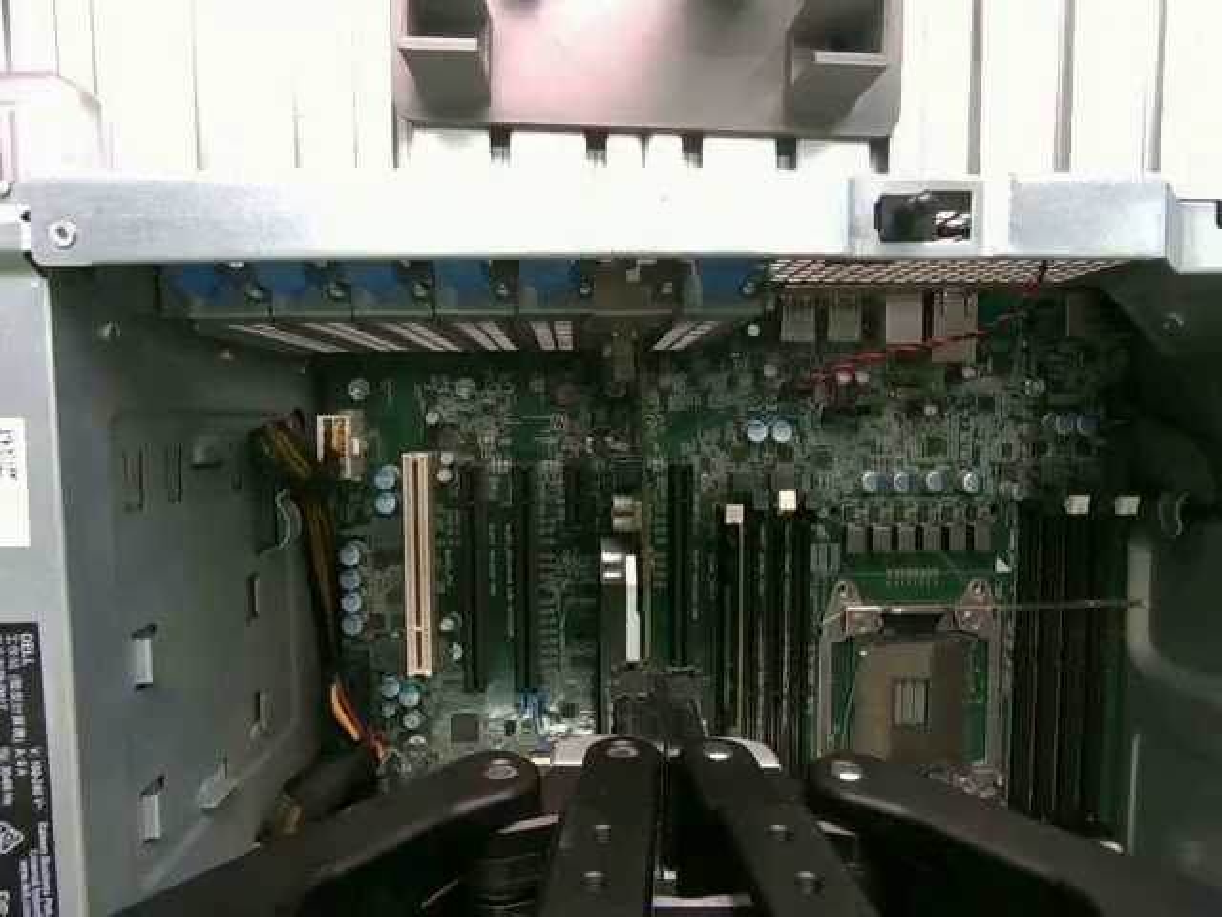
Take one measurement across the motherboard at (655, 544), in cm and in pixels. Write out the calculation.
Actual span ≈ 31.5 cm
Opposite edges: (340, 544), (1114, 544)
Span in the image = 1114 − 340 = 774 px
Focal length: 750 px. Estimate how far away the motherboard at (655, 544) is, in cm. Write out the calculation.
Depth = focal length × actual span / span in the image = 750 × 31.5 / 774 = 30.5 cm
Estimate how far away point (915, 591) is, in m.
0.308
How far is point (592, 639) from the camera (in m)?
0.305
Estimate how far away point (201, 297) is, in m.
0.183
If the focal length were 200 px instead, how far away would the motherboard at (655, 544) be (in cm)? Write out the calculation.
Depth = focal length × actual span / span in the image = 200 × 31.5 / 774 = 8.1 cm
